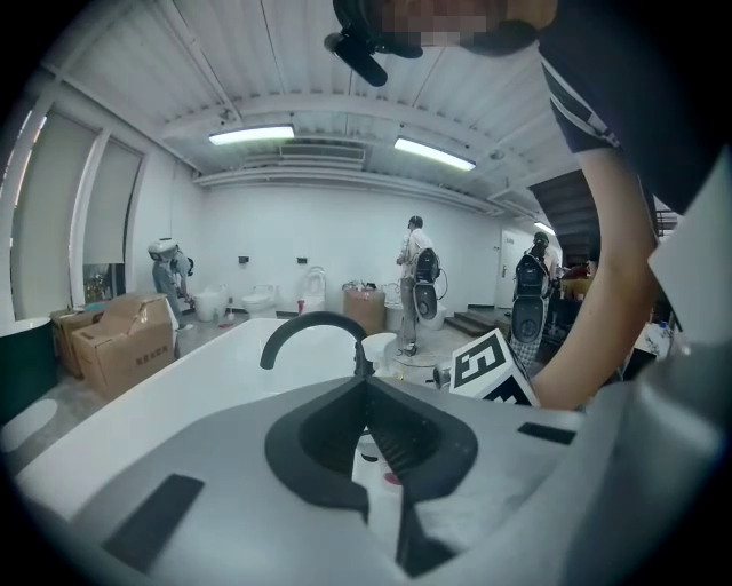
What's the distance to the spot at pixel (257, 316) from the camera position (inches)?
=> 100.6 inches
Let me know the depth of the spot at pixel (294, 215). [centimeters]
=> 309.2 centimeters
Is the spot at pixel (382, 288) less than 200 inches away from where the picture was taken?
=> Yes
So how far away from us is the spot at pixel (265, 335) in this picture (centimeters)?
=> 105.5 centimeters
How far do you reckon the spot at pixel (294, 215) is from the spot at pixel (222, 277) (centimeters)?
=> 199.7 centimeters
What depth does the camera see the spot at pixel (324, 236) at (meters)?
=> 3.232 meters
